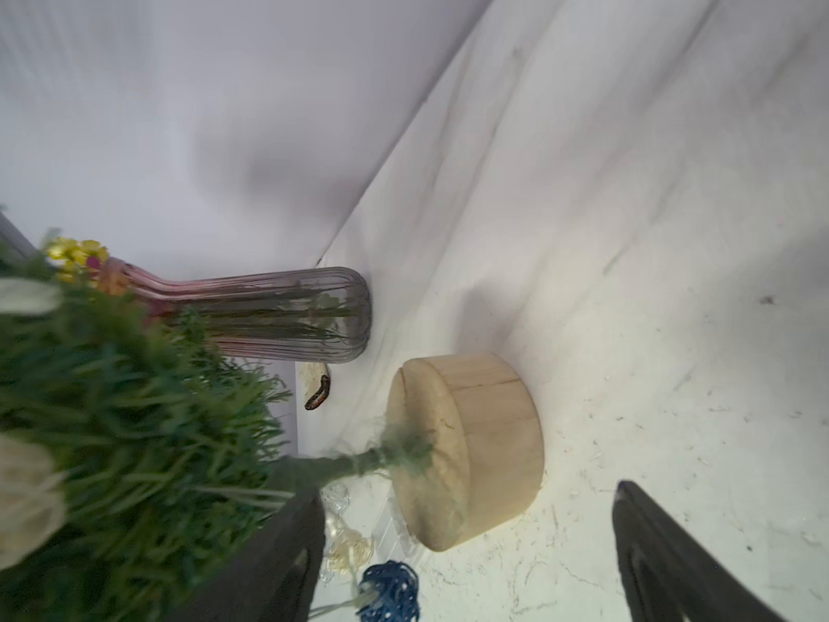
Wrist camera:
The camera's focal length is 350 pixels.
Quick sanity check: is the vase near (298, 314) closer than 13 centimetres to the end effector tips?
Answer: No.
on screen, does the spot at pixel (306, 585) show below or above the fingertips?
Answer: Below.
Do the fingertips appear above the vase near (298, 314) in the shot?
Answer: No.
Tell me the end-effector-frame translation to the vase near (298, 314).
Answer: Left 16.7 centimetres, down 7.6 centimetres and forward 24.2 centimetres.
